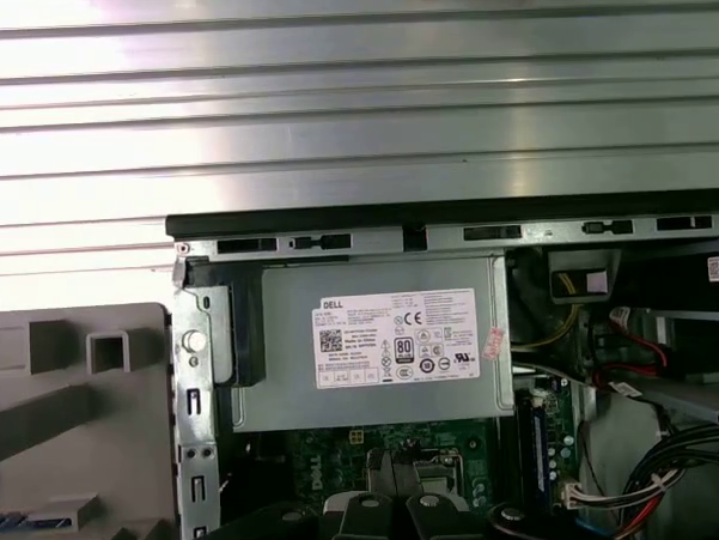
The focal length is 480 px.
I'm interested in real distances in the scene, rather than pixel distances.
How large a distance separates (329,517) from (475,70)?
0.376m

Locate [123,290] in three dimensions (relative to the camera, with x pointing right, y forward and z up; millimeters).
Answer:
(-189, 378, -16)

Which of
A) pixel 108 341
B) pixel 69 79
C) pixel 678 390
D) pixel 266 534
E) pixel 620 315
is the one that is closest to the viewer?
pixel 266 534

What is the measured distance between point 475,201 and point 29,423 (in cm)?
30.6

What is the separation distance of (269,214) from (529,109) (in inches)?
10.89

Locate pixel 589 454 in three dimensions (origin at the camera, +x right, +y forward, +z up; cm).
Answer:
(18.3, 37.0, -14.7)

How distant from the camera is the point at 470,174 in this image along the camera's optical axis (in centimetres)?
39.1

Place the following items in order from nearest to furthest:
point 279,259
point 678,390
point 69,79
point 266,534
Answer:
point 266,534 → point 279,259 → point 678,390 → point 69,79

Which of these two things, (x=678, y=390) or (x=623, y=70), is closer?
(x=678, y=390)

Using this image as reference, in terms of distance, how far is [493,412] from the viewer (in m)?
0.221

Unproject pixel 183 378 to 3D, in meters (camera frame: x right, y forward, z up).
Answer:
(-0.077, 0.207, -0.048)

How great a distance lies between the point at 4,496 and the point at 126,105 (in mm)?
322

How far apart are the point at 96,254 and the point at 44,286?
0.160ft

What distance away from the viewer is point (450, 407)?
0.221m

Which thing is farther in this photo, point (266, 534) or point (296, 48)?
point (296, 48)

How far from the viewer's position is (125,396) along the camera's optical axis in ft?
1.206

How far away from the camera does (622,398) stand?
0.377m

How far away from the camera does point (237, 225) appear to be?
0.213 m

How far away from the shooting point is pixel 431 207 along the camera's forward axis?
0.216 m

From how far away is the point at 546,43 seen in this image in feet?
1.298

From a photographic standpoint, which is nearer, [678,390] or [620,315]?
[678,390]

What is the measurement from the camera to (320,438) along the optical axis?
1.174 feet

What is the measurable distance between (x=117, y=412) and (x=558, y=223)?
1.130 feet
